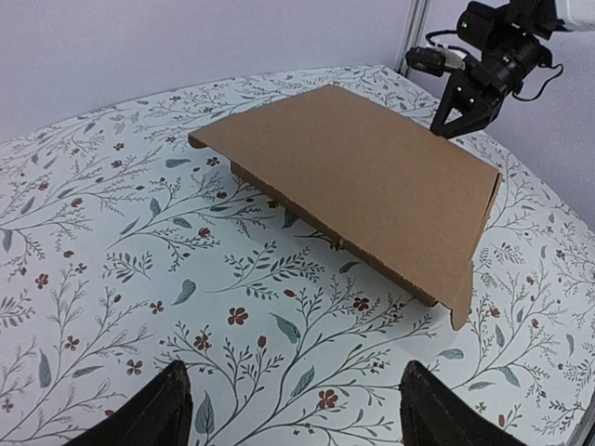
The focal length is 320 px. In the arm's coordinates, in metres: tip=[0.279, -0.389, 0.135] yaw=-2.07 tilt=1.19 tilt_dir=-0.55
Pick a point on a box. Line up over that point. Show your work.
Box: pixel (402, 197)
Going straight down, the gripper lands at: (273, 423)
Gap right in the picture: about 0.097 m
Gap up in the picture: about 0.165 m
Picture right, in the arm's axes = (cos(yaw), sin(yaw)) = (cos(-2.07), sin(-2.07)) = (-0.479, -0.878)
Picture up, in the arm's axes = (-sin(yaw), cos(yaw)) = (0.878, -0.479)
Move = gap right * picture right + gap up * picture up = 0.097 * (-0.479, -0.878) + 0.165 * (0.878, -0.479) = (0.098, -0.164) m
Goal = tip + move = (0.279, -0.389) + (0.098, -0.164) = (0.377, -0.553) m
Distance to move = sqrt(0.098^2 + (-0.164)^2) = 0.191 m
Already lined up (within 0.02 m)? 0.191 >= 0.02, so no
